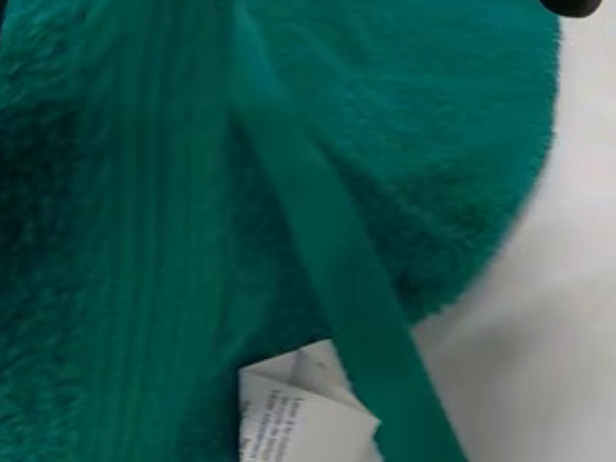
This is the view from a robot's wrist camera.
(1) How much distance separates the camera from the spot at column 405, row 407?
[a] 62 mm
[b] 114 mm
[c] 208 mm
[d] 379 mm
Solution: [c] 208 mm
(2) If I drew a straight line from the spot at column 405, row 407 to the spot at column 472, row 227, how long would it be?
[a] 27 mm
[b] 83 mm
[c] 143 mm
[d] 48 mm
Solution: [b] 83 mm
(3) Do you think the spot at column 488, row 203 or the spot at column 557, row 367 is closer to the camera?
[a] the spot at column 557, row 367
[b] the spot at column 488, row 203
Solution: [a] the spot at column 557, row 367
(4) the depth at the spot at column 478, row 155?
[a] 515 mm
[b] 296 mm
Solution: [b] 296 mm
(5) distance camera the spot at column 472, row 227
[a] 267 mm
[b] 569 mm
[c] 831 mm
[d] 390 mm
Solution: [a] 267 mm
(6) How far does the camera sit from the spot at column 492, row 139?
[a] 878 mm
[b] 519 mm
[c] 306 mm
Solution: [c] 306 mm
